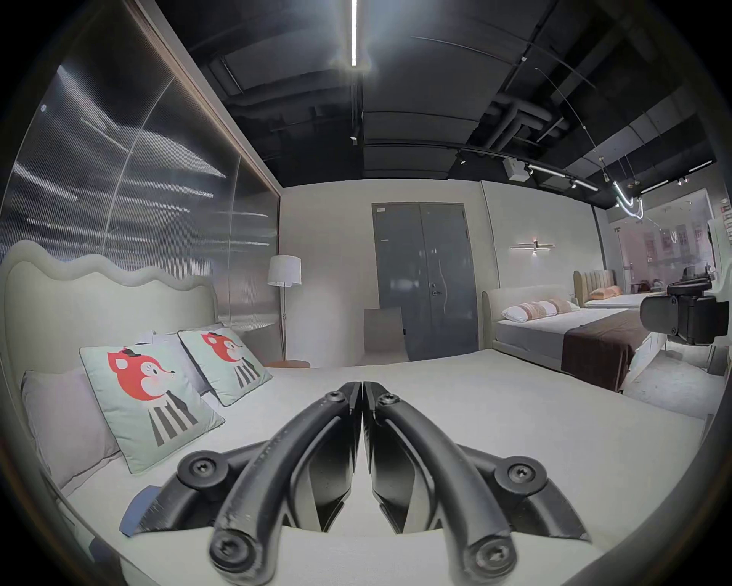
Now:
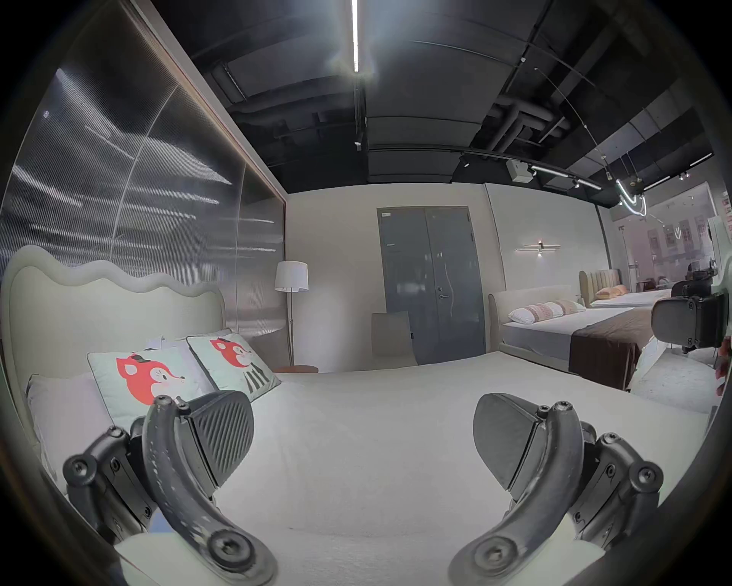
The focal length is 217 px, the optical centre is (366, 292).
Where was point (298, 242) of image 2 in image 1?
[292, 237]
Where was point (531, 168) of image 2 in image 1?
[528, 167]
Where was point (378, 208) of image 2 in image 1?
[373, 204]
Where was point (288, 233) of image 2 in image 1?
[282, 227]
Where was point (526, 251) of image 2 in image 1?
[521, 250]
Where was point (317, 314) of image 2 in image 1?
[309, 309]
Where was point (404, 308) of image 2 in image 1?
[397, 304]
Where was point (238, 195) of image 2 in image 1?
[232, 188]
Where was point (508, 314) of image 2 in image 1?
[501, 312]
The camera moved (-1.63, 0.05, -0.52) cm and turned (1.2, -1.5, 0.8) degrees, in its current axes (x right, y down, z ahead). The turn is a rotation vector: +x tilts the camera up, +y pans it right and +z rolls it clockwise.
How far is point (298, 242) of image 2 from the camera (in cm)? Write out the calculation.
In image 1: (292, 237)
Lens distortion: small
With the camera's turn undone = (292, 237) rotated by (-1.2, 1.5, -0.8) degrees = (298, 243)
Disparity in y = 243 − 242 = 1 px, too small to triangulate
Depth by eye ≈ 298.3 cm
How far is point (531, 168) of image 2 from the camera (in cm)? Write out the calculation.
In image 1: (528, 167)
Lens distortion: too large to triangulate
Depth by eye ≈ 217.3 cm
